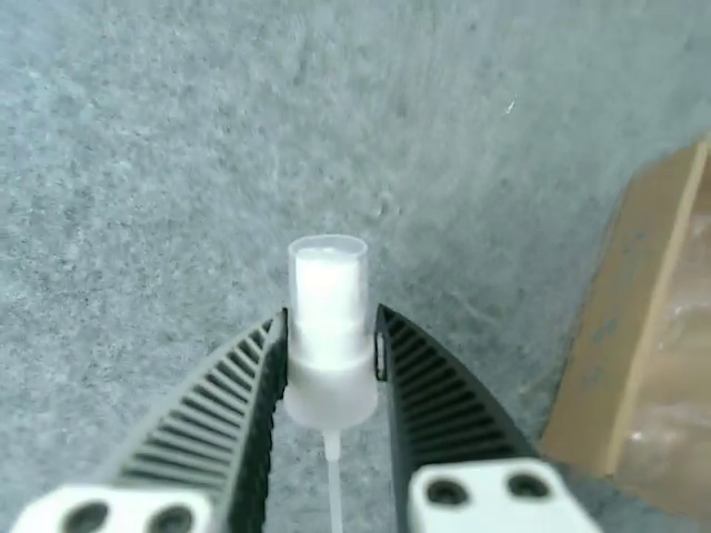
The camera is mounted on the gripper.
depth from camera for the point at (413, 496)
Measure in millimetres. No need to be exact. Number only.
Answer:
74
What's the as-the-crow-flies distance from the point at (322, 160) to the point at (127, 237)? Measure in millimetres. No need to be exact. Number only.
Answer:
99
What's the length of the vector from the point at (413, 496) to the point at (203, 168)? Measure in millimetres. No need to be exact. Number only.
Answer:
205
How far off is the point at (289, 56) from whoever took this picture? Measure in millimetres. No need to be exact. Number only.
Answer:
257
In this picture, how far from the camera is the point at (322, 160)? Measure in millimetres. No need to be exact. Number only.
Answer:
248
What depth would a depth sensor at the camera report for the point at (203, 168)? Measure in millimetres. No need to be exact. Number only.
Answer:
243
